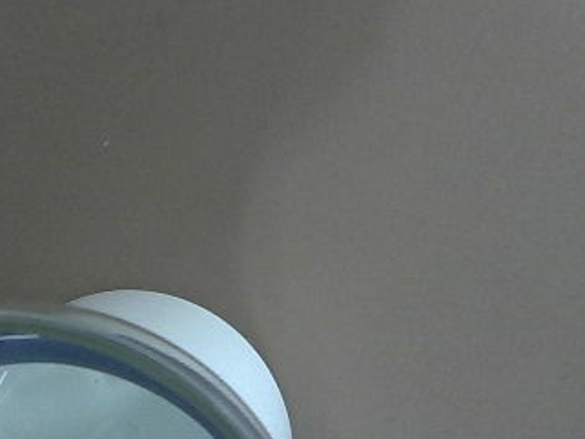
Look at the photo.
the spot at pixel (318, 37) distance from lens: 253 millimetres
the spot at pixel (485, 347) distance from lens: 263 millimetres
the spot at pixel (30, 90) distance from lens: 256 millimetres
